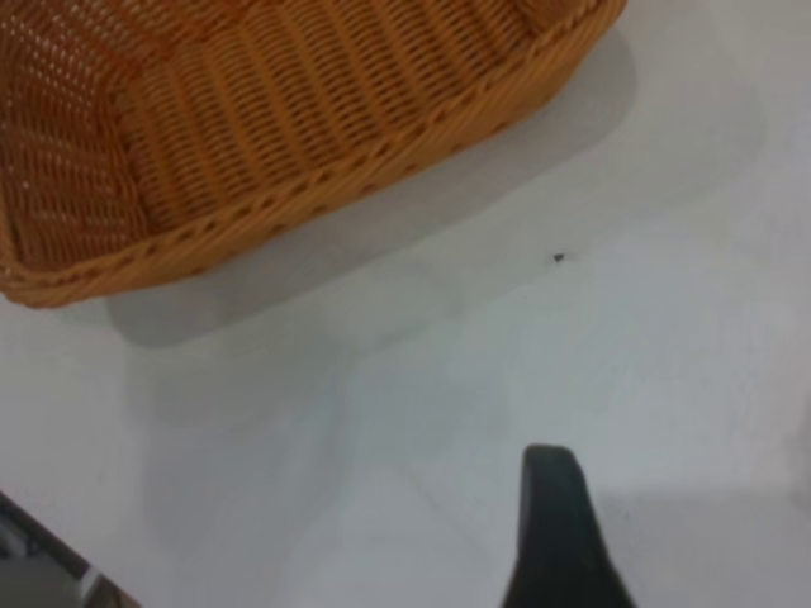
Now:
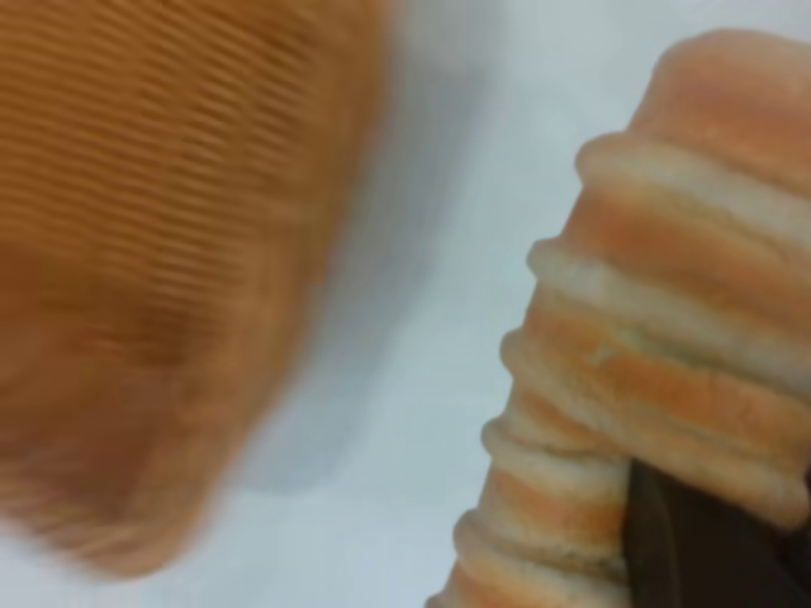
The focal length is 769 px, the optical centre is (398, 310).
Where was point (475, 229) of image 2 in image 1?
out of view
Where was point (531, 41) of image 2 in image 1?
out of view
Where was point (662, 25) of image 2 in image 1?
out of view
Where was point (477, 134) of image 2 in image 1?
out of view
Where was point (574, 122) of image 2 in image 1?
out of view
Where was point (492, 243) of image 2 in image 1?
out of view
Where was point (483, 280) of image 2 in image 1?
out of view
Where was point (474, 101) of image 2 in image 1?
out of view
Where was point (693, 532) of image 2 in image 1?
on the gripper
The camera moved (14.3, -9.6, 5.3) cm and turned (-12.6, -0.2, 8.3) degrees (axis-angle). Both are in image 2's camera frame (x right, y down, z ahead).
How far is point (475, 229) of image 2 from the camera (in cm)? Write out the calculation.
Match in image 1: out of view, so can't triangulate
Depth by eye ≈ 25.6 cm
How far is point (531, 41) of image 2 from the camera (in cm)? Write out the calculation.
Match in image 1: out of view, so can't triangulate
Depth by eye ≈ 24.8 cm
